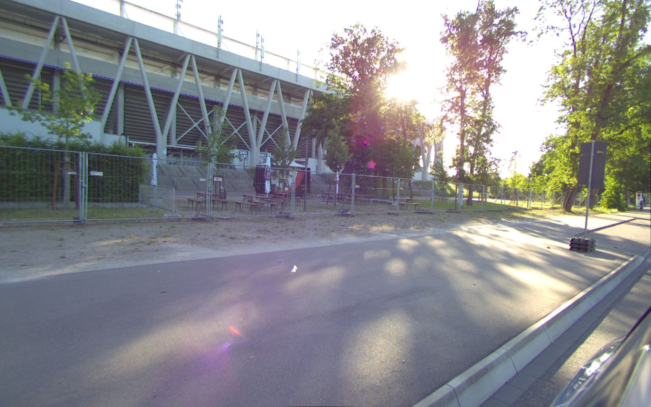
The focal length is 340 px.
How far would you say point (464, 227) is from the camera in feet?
44.4

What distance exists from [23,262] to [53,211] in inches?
306

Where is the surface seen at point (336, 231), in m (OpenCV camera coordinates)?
(0.46, 0.96, 10.43)

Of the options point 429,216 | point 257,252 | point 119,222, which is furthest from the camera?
point 429,216

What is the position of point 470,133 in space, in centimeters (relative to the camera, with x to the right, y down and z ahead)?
(1538, -655, 3471)

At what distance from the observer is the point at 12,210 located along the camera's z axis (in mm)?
11390

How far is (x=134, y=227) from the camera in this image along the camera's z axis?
9344 mm

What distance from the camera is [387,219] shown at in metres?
15.3

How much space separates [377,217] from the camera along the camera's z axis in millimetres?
15870

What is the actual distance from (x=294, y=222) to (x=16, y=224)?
25.8ft

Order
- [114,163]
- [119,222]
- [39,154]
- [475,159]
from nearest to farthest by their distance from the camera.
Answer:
[119,222] → [39,154] → [114,163] → [475,159]

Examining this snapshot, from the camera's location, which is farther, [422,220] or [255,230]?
[422,220]

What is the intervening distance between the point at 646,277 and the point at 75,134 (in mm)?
17101

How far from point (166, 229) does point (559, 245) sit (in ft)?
36.3

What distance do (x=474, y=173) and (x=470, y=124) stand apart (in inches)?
276

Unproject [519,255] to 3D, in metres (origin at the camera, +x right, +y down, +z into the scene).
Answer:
(4.66, 1.25, 7.90)

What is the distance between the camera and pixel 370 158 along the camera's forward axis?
3680cm

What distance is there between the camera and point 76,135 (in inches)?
486

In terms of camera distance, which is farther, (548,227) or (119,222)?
(548,227)

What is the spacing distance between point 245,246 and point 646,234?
18.0 m

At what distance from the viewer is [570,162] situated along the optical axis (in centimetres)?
3226

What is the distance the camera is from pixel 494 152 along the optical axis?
34.2m

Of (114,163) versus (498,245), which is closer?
(498,245)
